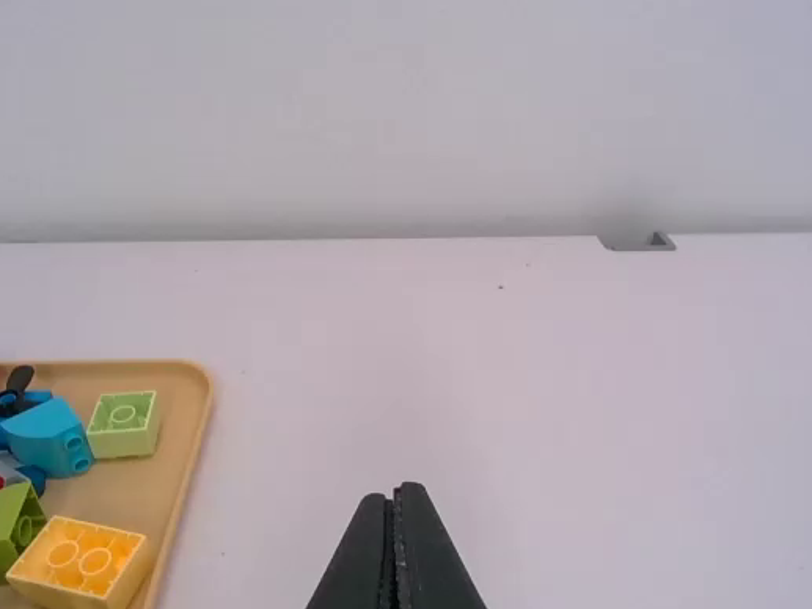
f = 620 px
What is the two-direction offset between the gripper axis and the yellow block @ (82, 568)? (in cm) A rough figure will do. Left: 13 cm, down: 14 cm.
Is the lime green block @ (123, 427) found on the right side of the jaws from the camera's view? No.
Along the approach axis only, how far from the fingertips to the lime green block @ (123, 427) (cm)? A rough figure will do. 20 cm.
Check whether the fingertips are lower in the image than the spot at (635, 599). No.
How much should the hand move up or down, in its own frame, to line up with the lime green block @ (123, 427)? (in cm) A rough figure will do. Down: 13 cm.
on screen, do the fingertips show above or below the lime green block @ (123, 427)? Below.
